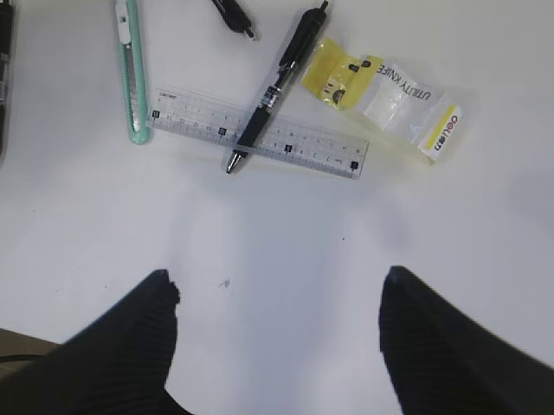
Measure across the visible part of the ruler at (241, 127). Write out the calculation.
True span ≈ 16.0 cm
Endpoints: (151, 104), (364, 159)
Span in pixels = √((364 - 151)² + (159 - 104)²) = 220 px
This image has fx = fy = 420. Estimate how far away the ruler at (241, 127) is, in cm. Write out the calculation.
Depth = focal length × true span / span in pixels = 420 × 16.0 / 220 = 30.5 cm
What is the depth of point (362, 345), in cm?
30.1
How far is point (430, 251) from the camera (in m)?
0.30
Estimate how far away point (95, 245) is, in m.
0.33
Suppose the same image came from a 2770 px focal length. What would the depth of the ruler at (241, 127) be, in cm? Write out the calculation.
Depth = focal length × true span / span in pixels = 2770 × 16.0 / 220 = 201.5 cm
